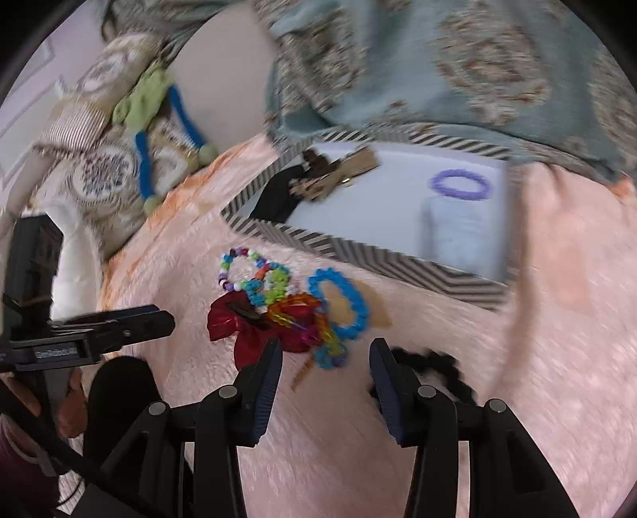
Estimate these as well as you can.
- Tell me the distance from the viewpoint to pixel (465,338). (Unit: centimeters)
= 14.8
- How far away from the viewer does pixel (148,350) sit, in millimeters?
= 241
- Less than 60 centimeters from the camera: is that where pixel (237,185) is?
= Yes.
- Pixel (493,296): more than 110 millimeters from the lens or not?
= Yes.
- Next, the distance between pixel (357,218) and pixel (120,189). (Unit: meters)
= 0.719
